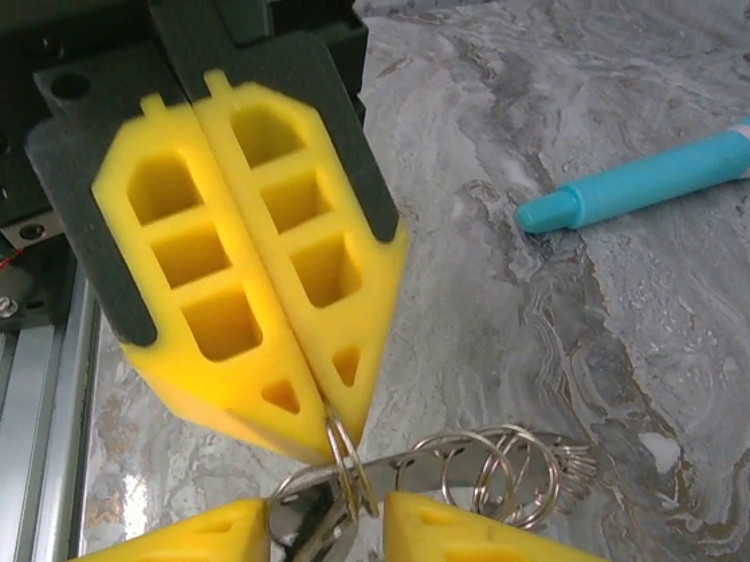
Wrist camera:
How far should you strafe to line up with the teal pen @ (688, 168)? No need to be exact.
25 cm to the right to line up with the teal pen @ (688, 168).
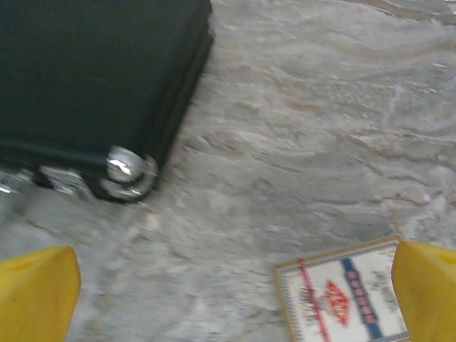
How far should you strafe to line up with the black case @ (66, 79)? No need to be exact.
13 cm to the left to line up with the black case @ (66, 79).
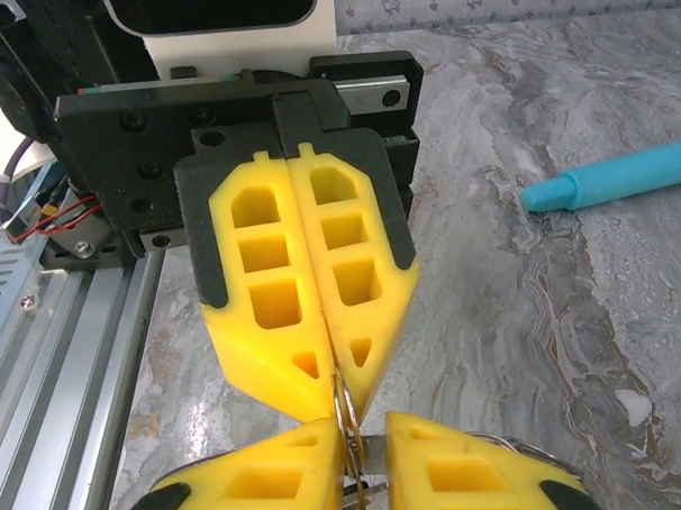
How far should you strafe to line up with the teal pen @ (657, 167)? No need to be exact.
23 cm to the right to line up with the teal pen @ (657, 167).
